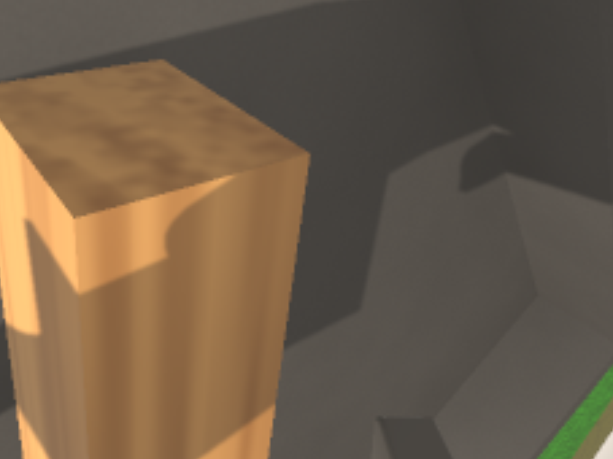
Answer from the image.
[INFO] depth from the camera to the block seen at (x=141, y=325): 5.2cm
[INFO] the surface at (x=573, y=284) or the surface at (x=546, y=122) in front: The surface at (x=546, y=122)
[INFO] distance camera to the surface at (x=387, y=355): 15.2cm
